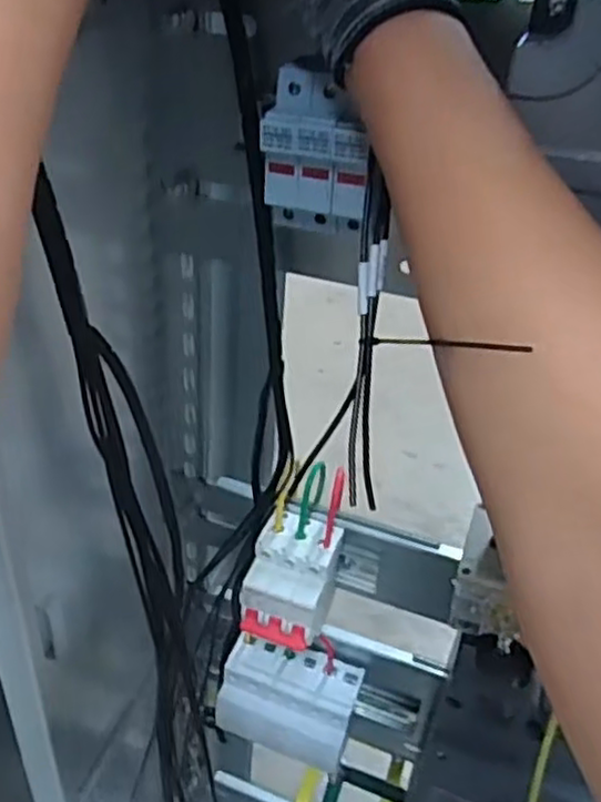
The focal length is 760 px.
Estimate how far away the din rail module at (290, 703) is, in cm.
64.0
